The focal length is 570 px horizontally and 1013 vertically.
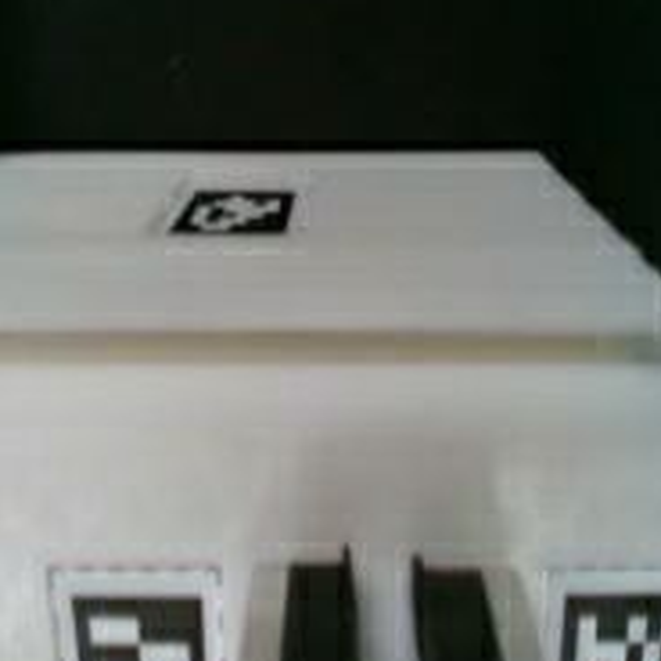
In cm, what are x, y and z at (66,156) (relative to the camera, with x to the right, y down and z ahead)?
(-6.2, -2.3, 13.4)

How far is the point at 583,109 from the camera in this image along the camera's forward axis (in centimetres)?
12.5

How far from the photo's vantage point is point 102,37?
129 millimetres

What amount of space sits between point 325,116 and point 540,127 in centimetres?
4.9

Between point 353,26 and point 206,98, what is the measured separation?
0.115 feet

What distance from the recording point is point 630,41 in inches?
4.80

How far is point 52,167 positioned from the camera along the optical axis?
0.133m

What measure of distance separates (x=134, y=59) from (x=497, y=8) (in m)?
0.081

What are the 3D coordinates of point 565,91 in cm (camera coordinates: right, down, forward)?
(5.2, -3.0, 12.5)

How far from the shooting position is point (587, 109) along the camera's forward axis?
125 millimetres

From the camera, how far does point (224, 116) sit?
5.15 inches

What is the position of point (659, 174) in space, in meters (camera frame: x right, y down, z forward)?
(0.074, -0.020, 0.127)

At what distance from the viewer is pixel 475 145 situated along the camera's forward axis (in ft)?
0.421

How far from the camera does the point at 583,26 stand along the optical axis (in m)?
0.122

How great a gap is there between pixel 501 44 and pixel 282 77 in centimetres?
4.9

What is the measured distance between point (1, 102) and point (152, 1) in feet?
0.128

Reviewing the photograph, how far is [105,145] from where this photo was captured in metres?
0.134
